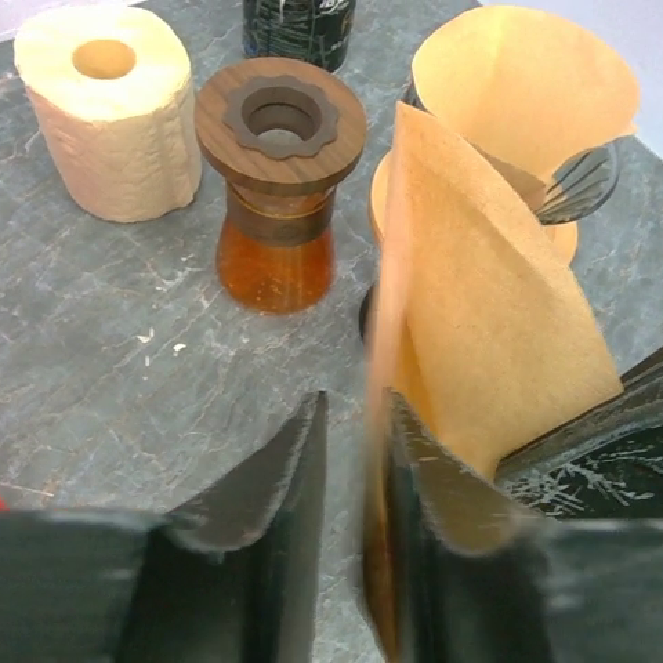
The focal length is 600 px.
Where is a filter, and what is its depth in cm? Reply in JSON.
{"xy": [485, 318], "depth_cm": 13.4}
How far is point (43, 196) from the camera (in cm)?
45.9
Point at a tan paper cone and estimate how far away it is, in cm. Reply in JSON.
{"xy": [525, 82], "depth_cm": 30.4}
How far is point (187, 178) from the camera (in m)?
0.453
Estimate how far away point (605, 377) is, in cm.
12.3
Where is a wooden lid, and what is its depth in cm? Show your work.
Location: (223, 127)
Edge pixels: (196, 105), (362, 147)
Span in the image = sqrt((362 - 196)^2 + (147 - 105)^2) = 171 px
Actual span: about 9.7 cm
Depth = focal length * actual span / span in the image = 600 * 9.7 / 171 = 34.0 cm
